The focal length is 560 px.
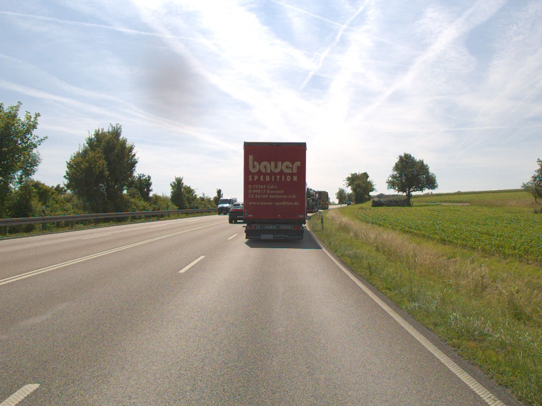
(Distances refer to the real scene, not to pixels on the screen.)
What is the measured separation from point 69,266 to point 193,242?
8.83 metres

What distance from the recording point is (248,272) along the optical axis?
12.7 m

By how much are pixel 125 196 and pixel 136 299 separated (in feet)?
151

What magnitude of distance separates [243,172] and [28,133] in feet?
50.4

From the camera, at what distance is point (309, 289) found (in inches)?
402

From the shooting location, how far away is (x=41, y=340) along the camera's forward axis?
633 cm

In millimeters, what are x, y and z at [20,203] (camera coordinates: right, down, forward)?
(-15018, 18, 33750)

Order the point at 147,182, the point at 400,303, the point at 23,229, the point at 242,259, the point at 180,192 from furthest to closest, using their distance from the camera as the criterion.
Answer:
the point at 180,192 > the point at 147,182 > the point at 23,229 > the point at 242,259 > the point at 400,303

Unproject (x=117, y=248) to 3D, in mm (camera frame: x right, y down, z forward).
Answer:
(-5303, 1482, 19451)

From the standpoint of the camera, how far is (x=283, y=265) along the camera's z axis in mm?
14261

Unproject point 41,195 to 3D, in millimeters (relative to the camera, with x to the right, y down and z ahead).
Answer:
(-15347, -475, 37708)

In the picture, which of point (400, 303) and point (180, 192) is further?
point (180, 192)

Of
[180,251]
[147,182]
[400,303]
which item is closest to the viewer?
[400,303]

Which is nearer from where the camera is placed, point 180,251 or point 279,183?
point 180,251

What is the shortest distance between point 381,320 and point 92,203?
40.6 m

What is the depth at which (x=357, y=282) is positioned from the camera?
1117cm

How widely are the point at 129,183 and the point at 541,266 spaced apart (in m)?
48.4

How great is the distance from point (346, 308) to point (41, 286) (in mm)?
5691

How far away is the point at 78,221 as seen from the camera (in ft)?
132

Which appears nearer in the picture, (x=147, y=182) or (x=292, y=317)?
(x=292, y=317)

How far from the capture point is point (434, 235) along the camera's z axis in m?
34.8

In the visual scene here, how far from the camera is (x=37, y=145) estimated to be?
31.1 m

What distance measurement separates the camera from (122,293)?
9.67 metres
